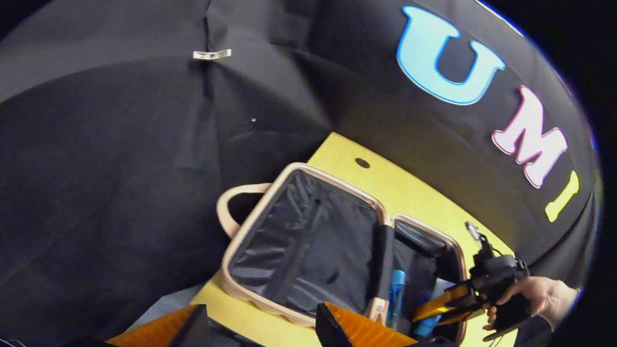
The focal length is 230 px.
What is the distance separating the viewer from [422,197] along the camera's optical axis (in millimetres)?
687

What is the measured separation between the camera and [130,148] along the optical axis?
1.306 ft

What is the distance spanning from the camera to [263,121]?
0.76 metres

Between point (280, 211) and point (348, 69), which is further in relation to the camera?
point (348, 69)

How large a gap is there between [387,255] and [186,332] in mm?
359

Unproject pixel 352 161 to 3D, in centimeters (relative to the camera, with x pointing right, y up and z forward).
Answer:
(13.5, 4.5, 69.1)

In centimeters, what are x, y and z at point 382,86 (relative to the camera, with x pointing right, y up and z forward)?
(22.1, 28.9, 59.0)

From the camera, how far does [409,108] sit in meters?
0.60

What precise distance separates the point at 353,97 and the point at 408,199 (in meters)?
0.38

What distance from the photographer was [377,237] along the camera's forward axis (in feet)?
1.32

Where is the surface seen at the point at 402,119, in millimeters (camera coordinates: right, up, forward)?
(289, 193, 638)

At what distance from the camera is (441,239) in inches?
17.77

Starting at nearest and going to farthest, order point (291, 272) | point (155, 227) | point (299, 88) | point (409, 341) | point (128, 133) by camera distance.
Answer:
point (409, 341)
point (291, 272)
point (128, 133)
point (155, 227)
point (299, 88)

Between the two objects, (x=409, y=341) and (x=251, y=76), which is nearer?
(x=409, y=341)

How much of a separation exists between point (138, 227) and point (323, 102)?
2.261ft

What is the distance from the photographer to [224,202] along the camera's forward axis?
0.32 metres

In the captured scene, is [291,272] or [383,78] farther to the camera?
[383,78]

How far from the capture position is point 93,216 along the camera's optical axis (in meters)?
0.33

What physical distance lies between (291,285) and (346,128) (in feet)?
1.93

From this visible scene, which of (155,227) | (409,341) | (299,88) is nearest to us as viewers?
(409,341)

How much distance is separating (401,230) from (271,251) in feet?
0.96

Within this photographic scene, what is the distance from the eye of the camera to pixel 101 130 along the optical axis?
0.31 metres

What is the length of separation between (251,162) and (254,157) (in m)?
0.03
